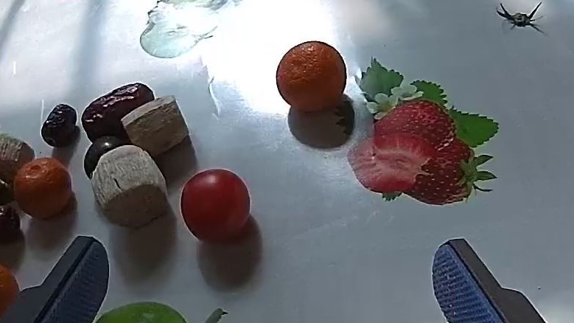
(1) Trimming a strip off just one side edge, which side, left or right, would you crop to cut out the tomato near column 215, row 203 but keep the orange near column 311, row 75?
Solution: left
(2) If a laser dot intended for the orange near column 311, row 75 fell on the tomato near column 215, row 203, would the dot be off to the left or right of where it should be?
Solution: left
